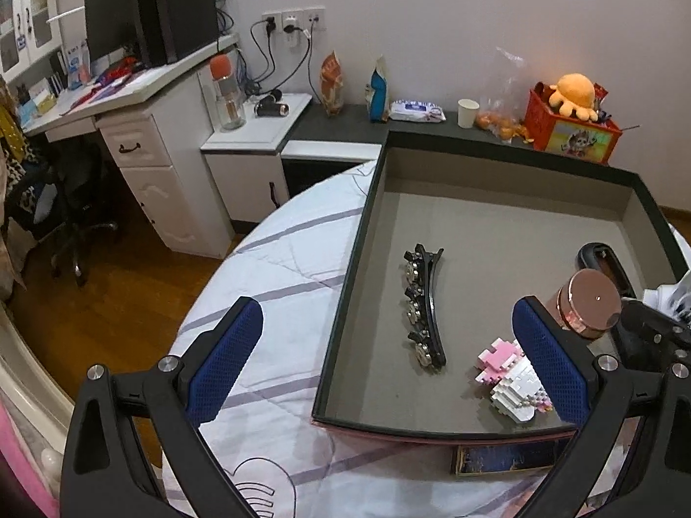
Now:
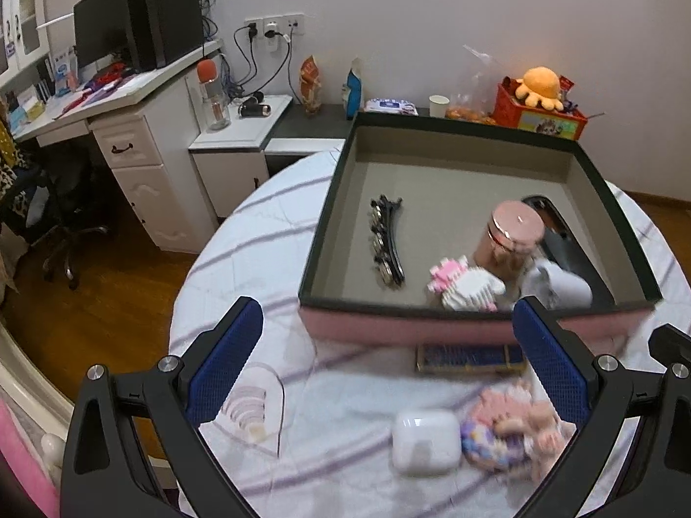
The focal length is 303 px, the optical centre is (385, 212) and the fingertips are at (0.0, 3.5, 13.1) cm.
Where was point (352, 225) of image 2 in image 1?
[380, 280]
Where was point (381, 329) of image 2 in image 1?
[417, 441]
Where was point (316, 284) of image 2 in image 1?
[335, 377]
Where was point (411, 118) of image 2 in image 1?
[449, 137]
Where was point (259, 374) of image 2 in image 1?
[266, 469]
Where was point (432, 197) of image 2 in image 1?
[476, 243]
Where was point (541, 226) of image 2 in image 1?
[616, 301]
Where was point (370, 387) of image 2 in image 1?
[397, 492]
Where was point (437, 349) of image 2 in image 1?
[480, 451]
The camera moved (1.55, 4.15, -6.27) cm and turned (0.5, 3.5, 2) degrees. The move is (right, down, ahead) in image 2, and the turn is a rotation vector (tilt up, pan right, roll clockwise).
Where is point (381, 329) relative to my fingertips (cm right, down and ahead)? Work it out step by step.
In image 1: (417, 441)
Lens distortion: too large to triangulate
Depth ≈ 18.3 cm
Right of the camera ≈ -0.3 cm
Down from the camera ≈ 7.5 cm
Offset = (right, down, depth) − fingertips = (-0.3, 7.5, 18.3) − (0.0, 3.5, 13.1) = (-0.3, 4.0, 5.2) cm
Would closing now pinch that exact spot? no
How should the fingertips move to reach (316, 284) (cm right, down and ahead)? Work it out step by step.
In image 1: (335, 377)
Lens distortion: too large to triangulate
Depth ≈ 19.6 cm
Right of the camera ≈ -4.6 cm
Down from the camera ≈ 4.9 cm
Offset = (right, down, depth) − fingertips = (-4.6, 4.9, 19.6) − (0.0, 3.5, 13.1) = (-4.6, 1.4, 6.5) cm
Would closing now pinch that exact spot? no
